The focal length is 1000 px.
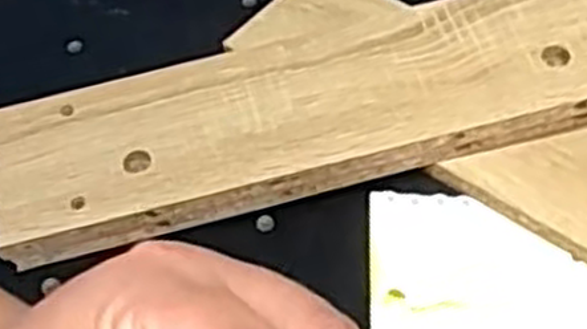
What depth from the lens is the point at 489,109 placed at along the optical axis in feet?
1.667

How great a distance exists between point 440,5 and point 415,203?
0.381 feet

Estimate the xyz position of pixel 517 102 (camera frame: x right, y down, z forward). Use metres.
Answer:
(0.113, -0.031, 0.508)

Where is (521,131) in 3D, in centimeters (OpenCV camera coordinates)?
(11.7, -1.7, 51.9)

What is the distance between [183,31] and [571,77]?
234mm

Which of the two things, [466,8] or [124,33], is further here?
[124,33]

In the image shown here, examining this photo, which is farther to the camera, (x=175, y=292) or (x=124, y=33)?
(x=124, y=33)

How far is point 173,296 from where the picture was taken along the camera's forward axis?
8.80 inches

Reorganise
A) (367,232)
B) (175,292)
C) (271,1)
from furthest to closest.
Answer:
(271,1) > (367,232) > (175,292)

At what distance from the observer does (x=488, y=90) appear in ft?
1.700

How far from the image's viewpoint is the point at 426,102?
51.9 centimetres

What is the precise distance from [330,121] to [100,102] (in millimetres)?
126

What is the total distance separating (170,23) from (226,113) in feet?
0.394

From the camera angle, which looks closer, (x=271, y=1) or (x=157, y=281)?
(x=157, y=281)

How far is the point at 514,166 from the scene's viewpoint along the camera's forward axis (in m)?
0.519

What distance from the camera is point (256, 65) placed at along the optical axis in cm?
54.4

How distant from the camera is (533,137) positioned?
0.525 m

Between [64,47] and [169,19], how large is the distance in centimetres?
6.7

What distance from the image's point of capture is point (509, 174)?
516 millimetres

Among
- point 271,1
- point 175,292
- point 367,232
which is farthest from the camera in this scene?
point 271,1

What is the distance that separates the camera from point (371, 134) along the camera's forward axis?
0.510m

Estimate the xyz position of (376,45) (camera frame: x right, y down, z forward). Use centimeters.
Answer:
(4.5, -6.4, 54.2)

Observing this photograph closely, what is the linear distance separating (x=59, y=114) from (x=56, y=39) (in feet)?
0.310
